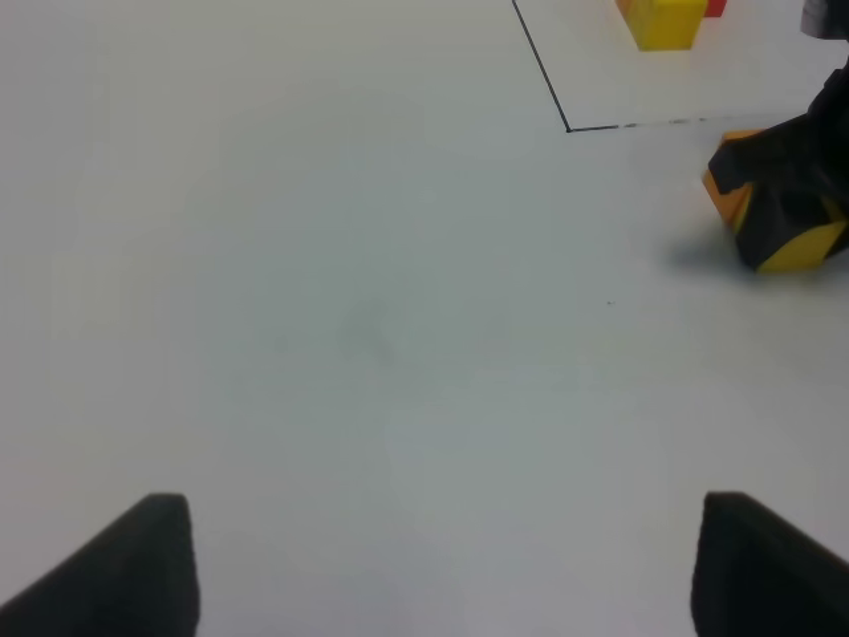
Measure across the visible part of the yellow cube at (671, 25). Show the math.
Physical size ≈ 5.0 cm
Opposite edges: (628, 25), (699, 25)
Size in pixels = 699 − 628 = 71 px
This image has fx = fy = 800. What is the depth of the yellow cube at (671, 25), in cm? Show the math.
Distance = focal length × physical size ÷ size in pixels = 800 × 5.0 ÷ 71 = 56.3 cm
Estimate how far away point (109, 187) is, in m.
0.487
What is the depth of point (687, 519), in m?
0.375
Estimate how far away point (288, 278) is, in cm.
45.1
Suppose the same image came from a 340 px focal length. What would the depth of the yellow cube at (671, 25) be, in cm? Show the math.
Distance = focal length × physical size ÷ size in pixels = 340 × 5.0 ÷ 71 = 23.9 cm
